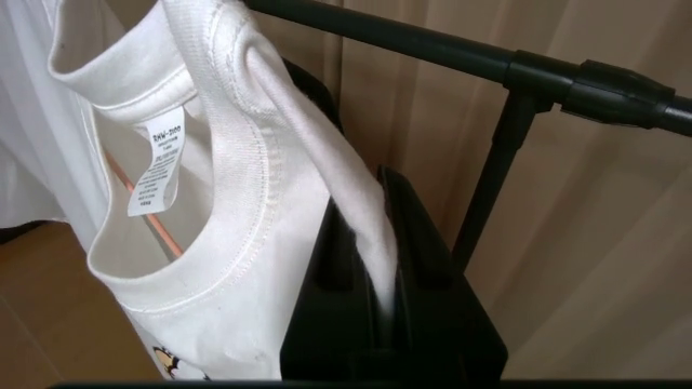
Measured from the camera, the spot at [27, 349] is one hundred fourteen centimetres away.
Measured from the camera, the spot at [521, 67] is twenty-three centimetres away.
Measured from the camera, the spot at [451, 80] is sixty-five centimetres away.
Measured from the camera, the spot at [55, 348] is one hundred fifteen centimetres away.
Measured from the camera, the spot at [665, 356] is seventy-six centimetres away.
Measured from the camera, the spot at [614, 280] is seventy-one centimetres away.
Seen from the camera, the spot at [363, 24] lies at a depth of twenty-eight centimetres.
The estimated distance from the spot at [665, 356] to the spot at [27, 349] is one hundred eighty centimetres.
